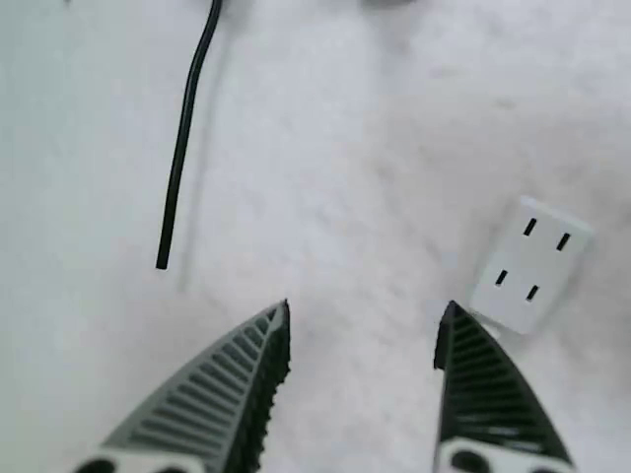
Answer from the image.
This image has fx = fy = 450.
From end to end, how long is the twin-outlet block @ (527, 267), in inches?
1.9

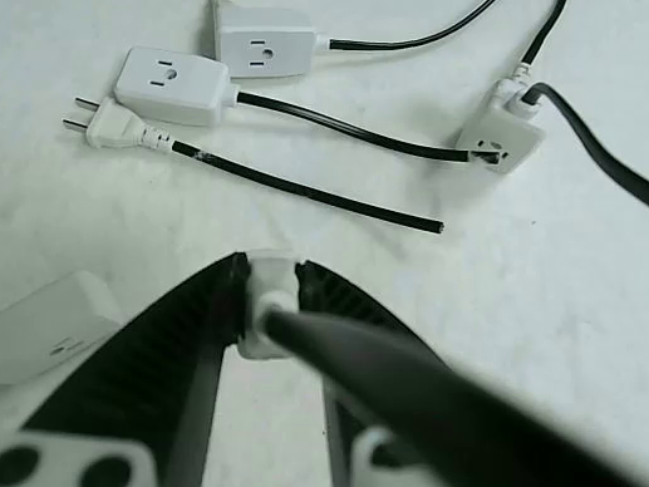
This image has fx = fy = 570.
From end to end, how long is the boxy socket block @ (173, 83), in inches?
2.1

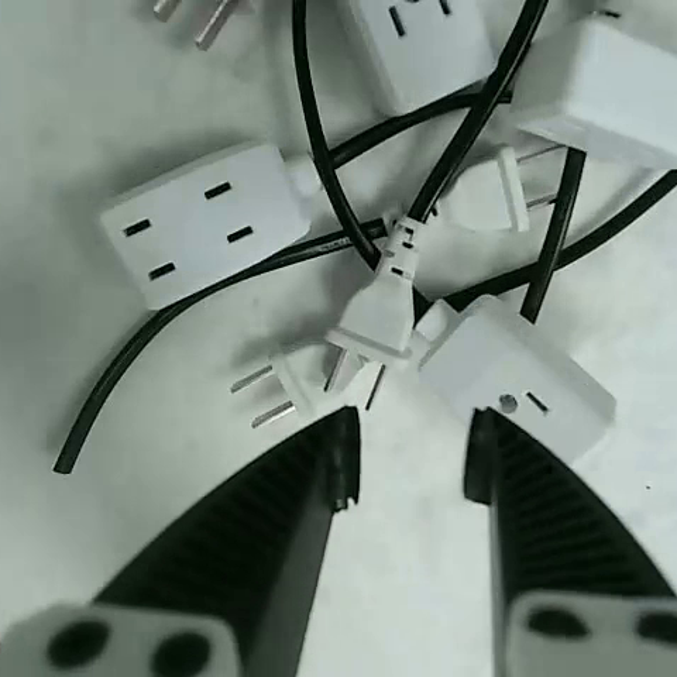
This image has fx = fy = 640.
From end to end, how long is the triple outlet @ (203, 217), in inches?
1.9

